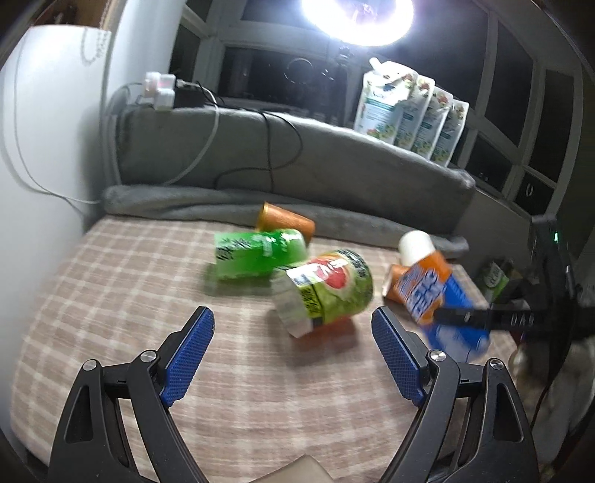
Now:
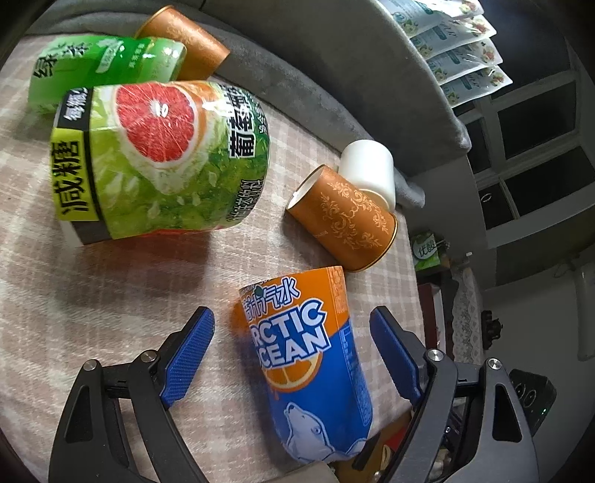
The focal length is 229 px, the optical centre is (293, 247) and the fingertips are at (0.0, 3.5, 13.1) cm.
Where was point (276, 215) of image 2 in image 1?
[379, 302]
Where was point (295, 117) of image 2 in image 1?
[361, 241]
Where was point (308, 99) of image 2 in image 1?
[363, 226]
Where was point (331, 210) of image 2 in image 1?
[406, 286]
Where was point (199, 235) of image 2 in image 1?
[348, 320]
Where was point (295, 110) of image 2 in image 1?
[360, 237]
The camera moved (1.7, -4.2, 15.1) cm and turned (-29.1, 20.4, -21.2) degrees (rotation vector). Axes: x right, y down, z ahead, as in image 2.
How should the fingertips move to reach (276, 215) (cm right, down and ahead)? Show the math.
Same point in image 1: (379, 302)
Lens distortion: too large to triangulate
Depth ~ 19.8 cm
Right of the camera = (x - centre x) * depth / focal length = (276 - 293) * 19.8 / 229 = -1.5 cm
Down from the camera = (y - centre y) * depth / focal length = (215 - 247) * 19.8 / 229 = -2.8 cm
Offset = (right, down, depth) - fingertips = (-1.5, -2.8, 19.8) - (0.0, 3.5, 13.1) = (-1.5, -6.3, 6.7) cm
Between the fingers? no
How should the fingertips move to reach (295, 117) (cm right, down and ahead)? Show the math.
Same point in image 1: (361, 241)
Lens distortion: too large to triangulate
Depth ~ 26.0 cm
Right of the camera ~ 0.2 cm
Down from the camera ~ -16.6 cm
Offset = (right, down, depth) - fingertips = (0.2, -16.6, 26.0) - (0.0, 3.5, 13.1) = (0.2, -20.1, 12.9) cm
Between the fingers? no
